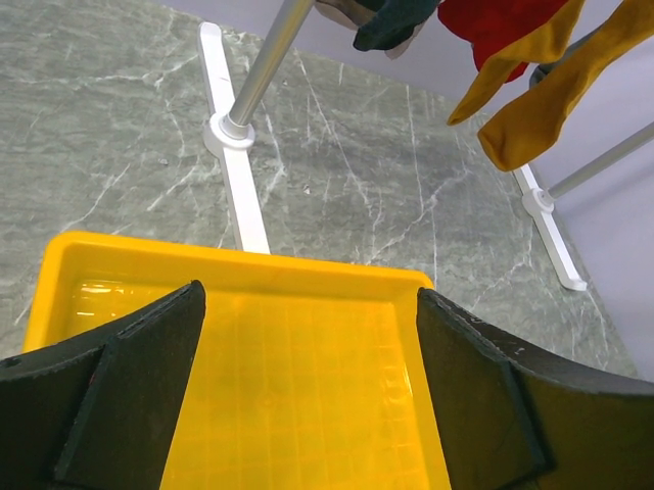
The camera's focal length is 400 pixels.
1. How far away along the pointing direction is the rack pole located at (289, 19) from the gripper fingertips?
11.9 in.
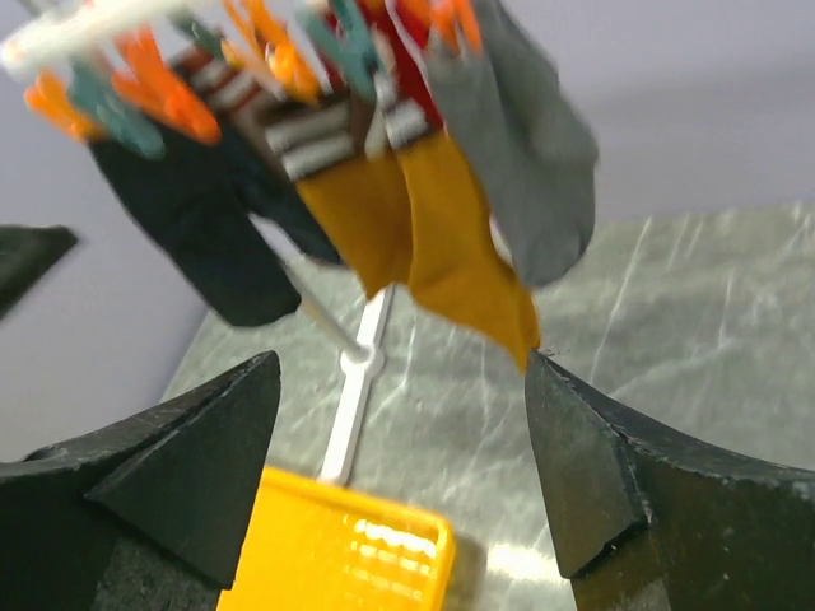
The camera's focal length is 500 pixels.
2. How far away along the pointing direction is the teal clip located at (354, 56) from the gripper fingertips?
6.7 in.
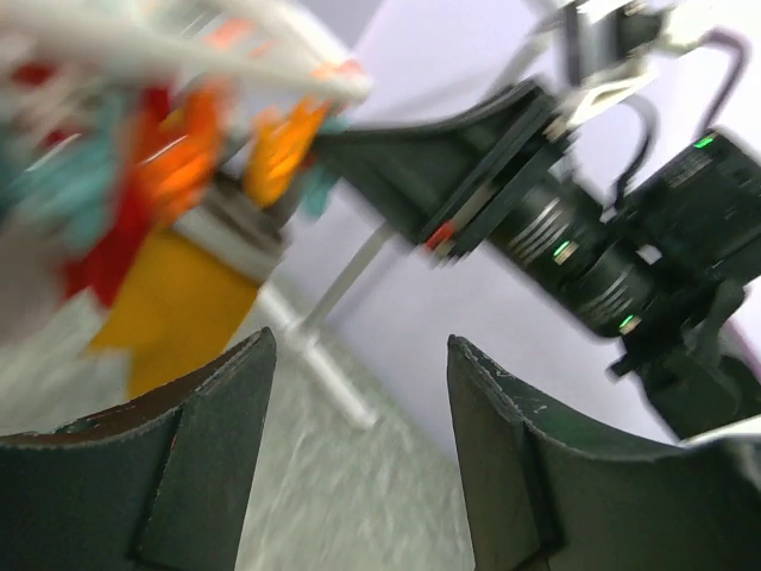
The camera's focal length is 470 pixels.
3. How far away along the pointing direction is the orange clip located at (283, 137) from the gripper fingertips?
4.5 in.
